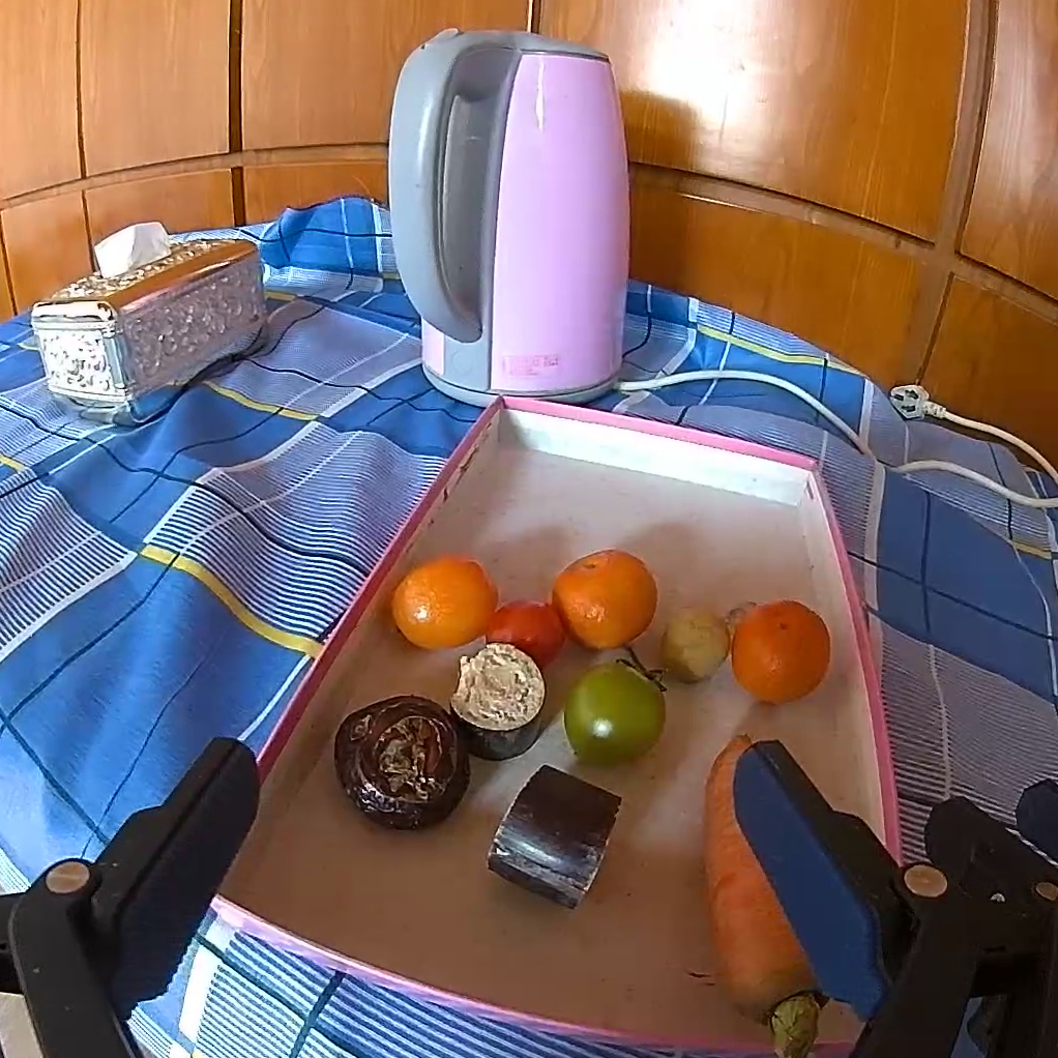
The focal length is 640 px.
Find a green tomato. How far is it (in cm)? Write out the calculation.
Pixel: (612, 715)
Edges: (602, 662), (627, 763)
Apparent size = √((627 − 602)² + (763 − 662)²) = 104 px
Physical size ≈ 3.4 cm
Depth = focal length × physical size ÷ apparent size = 640 × 3.4 ÷ 104 = 20.9 cm
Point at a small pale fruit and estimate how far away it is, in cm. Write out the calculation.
Pixel: (696, 643)
Edges: (695, 608), (695, 682)
Apparent size = 682 − 608 = 74 px
Physical size ≈ 2.8 cm
Depth = focal length × physical size ÷ apparent size = 640 × 2.8 ÷ 74 = 24.2 cm
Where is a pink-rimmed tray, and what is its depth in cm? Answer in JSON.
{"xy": [776, 541], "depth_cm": 30.8}
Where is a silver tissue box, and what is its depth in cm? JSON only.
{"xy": [152, 323], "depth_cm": 37.8}
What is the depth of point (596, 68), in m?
0.29
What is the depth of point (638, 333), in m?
0.54
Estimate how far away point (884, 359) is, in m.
0.47
